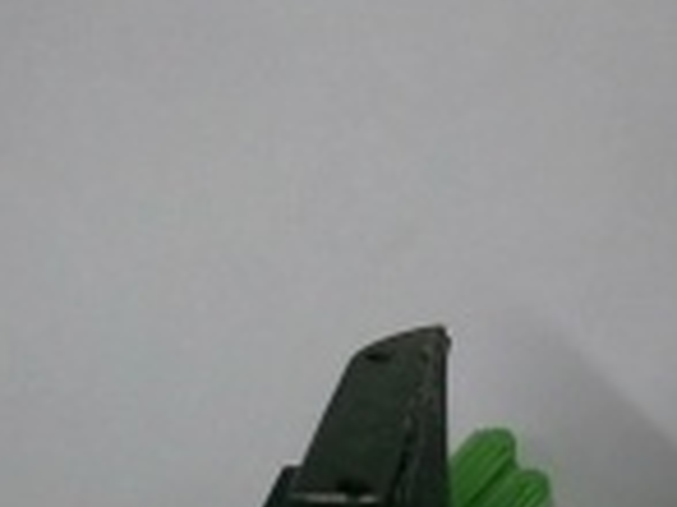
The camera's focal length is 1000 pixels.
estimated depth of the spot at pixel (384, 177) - 0.144 m
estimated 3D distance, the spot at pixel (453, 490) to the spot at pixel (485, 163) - 0.050 m
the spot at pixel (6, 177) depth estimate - 0.164 m
